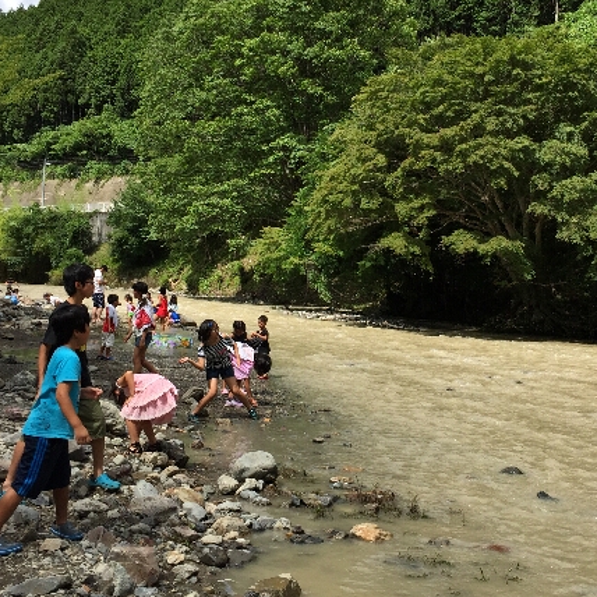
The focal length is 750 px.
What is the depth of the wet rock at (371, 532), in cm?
679.7
